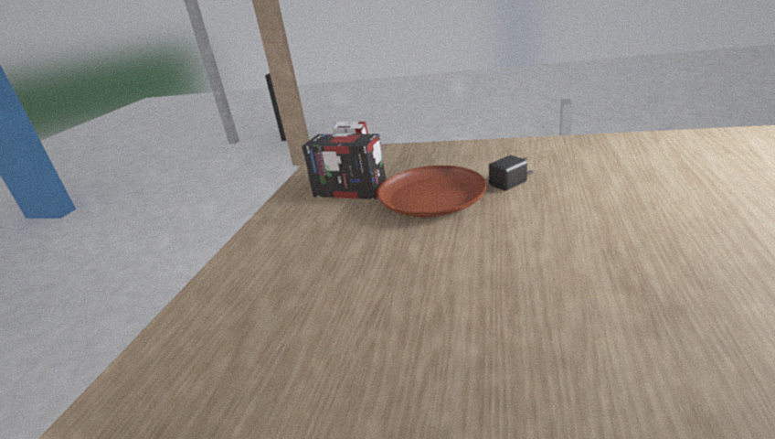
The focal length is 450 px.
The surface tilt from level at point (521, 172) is 90 deg.
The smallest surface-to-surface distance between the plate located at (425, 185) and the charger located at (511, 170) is 1.1 cm.
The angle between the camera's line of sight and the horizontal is 29 deg.
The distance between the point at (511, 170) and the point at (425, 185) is 13.5 cm.
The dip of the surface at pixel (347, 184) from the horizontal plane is 90 deg.
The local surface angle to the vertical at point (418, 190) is 90 deg.
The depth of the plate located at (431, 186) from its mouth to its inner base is 1.5 cm.
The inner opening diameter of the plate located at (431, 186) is 15.7 cm.
